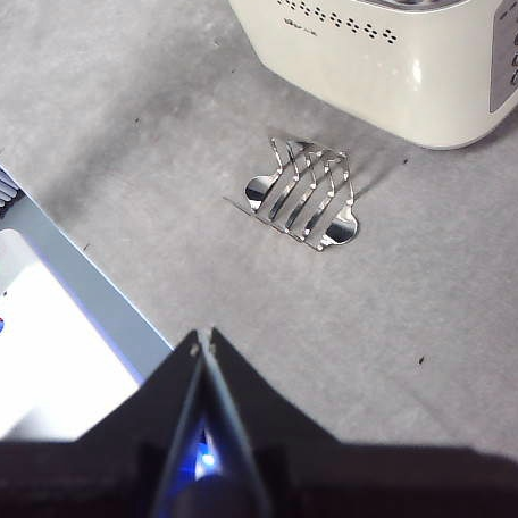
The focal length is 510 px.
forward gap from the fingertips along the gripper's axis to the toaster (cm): 22.3
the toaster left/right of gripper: right
